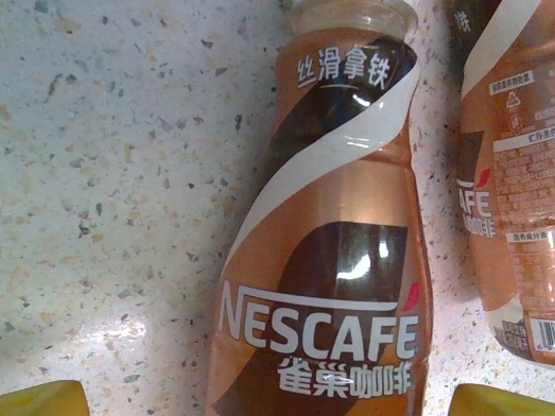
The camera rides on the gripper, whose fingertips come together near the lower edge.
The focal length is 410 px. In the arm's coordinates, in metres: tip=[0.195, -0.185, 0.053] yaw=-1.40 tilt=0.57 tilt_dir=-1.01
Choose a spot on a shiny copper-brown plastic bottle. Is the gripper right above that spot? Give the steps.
Shiny copper-brown plastic bottle: pixel (330, 319)
Where the gripper would land: (266, 405)
Offset right in the image ≈ 0.011 m
Offset up in the image ≈ 0.021 m
Image right, in the arm's axes = (cos(yaw), sin(yaw)) = (cos(-1.40), sin(-1.40)) = (0.170, -0.985)
Image up, in the arm's axes = (-sin(yaw), cos(yaw)) = (0.985, 0.170)
Move = offset right × image right + offset up × image up = 0.011 × (0.170, -0.985) + 0.021 × (0.985, 0.170) = (0.023, -0.007) m
Goal = tip + move = (0.195, -0.185) + (0.023, -0.007) = (0.218, -0.192) m
Length of the move = √(0.023² + (-0.007)²) = 0.024 m
Lined up (within 0.02 m)? 0.024 ≥ 0.02, so no
